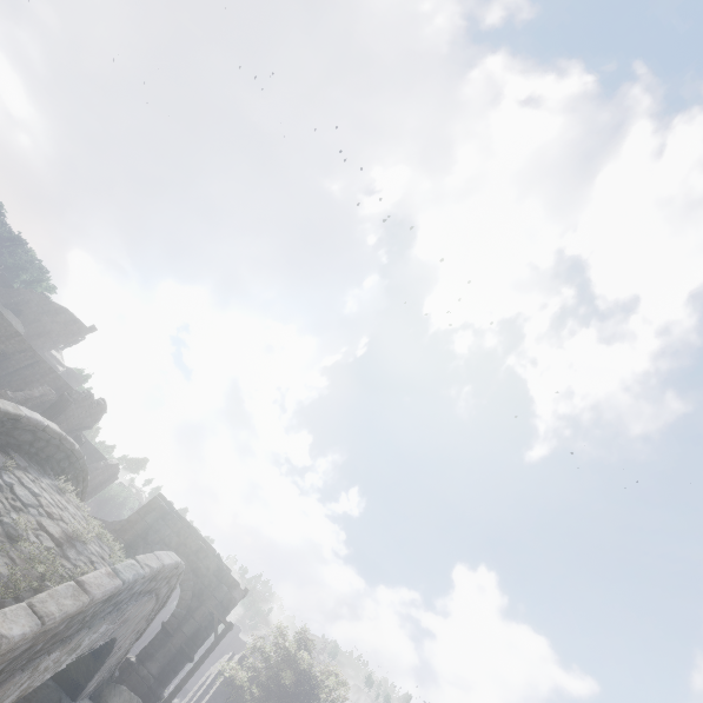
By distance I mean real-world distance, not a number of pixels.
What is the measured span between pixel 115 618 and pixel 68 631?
5.82ft

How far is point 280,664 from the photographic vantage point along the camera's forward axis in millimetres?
23879

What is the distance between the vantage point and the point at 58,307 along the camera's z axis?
6768 cm

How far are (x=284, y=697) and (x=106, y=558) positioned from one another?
26.8 meters

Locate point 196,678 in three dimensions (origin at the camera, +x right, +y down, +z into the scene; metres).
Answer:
(-23.30, 49.36, 56.58)

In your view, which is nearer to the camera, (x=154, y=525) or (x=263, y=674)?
(x=154, y=525)

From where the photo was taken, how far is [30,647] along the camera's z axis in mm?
4025

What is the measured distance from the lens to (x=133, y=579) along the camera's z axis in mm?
5485

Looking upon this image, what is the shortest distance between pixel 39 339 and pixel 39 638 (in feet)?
260

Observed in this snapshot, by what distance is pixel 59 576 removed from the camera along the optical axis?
17.2 feet

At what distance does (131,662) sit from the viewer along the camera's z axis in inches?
679

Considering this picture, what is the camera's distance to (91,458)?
40151mm

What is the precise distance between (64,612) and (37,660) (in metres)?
1.20

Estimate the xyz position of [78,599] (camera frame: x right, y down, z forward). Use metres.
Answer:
(-3.11, 2.85, 4.34)

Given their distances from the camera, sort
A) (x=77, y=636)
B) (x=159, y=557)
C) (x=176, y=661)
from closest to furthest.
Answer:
(x=77, y=636) → (x=159, y=557) → (x=176, y=661)

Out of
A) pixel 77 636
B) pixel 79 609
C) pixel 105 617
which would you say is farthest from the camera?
pixel 105 617

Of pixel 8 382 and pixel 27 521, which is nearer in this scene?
pixel 27 521

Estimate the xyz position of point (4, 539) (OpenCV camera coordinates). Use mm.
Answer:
(-4698, 2563, 5177)

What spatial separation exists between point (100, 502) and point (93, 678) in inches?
2343

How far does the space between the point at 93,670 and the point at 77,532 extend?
5404 millimetres

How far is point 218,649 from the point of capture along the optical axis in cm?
5959

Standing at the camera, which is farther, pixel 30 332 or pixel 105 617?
pixel 30 332

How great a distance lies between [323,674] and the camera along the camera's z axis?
2595 cm
